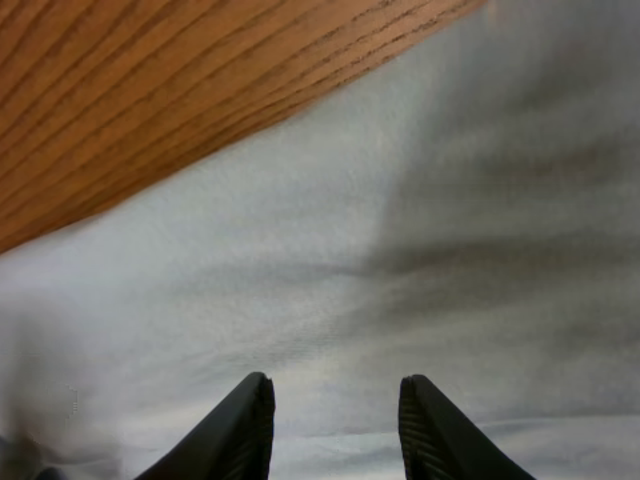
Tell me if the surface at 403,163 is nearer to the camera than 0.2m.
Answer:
Yes
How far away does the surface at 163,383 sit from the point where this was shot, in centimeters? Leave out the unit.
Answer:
23.2
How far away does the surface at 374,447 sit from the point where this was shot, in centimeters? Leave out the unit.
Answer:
20.1
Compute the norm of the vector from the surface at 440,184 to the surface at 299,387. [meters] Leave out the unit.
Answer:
0.115
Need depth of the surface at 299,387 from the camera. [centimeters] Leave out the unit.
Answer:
20.1
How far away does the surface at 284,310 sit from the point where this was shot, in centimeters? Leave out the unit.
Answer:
18.7
